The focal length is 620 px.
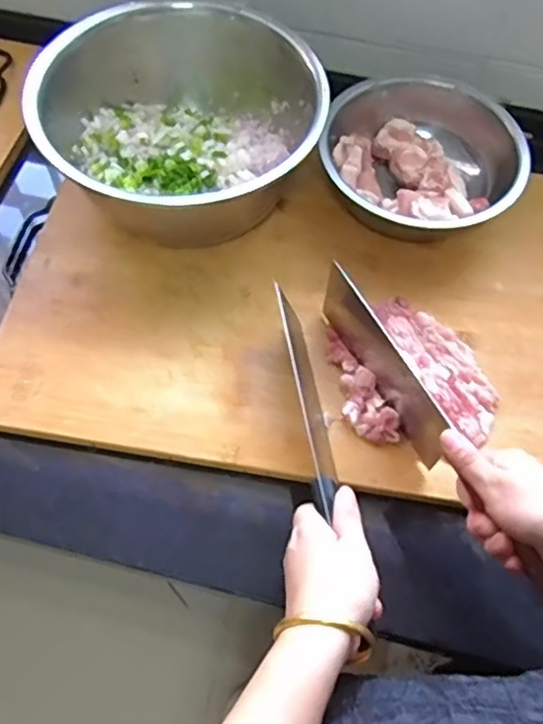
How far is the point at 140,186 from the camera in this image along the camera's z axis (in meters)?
0.625

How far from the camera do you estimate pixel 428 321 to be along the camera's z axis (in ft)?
1.923

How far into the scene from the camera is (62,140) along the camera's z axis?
67.4cm

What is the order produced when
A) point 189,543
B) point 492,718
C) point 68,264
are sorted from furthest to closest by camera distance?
point 68,264, point 189,543, point 492,718

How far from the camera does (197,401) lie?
54.9 cm

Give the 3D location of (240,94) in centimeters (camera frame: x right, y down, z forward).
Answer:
(-3.4, -29.7, 68.6)

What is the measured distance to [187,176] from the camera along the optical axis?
2.057 feet

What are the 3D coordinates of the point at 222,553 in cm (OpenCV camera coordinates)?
(-4.1, 16.0, 51.7)

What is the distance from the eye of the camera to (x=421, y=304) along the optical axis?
23.76 inches

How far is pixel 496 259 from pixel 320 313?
190mm

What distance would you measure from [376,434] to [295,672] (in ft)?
0.765

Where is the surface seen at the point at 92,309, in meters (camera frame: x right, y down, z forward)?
(-0.172, -0.051, 0.592)

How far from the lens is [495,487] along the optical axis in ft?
1.350

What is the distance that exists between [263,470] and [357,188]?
30.9 centimetres

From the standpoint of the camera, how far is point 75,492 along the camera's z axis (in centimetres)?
52.2

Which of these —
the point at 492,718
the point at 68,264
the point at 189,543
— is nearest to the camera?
the point at 492,718

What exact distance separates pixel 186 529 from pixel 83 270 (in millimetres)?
273

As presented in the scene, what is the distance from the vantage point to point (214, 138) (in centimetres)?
64.2

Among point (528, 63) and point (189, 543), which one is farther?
point (528, 63)

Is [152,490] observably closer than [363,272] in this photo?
Yes

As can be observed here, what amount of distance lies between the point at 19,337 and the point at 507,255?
483mm

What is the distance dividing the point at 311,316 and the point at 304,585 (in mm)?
280

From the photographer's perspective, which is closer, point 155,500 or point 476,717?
point 476,717
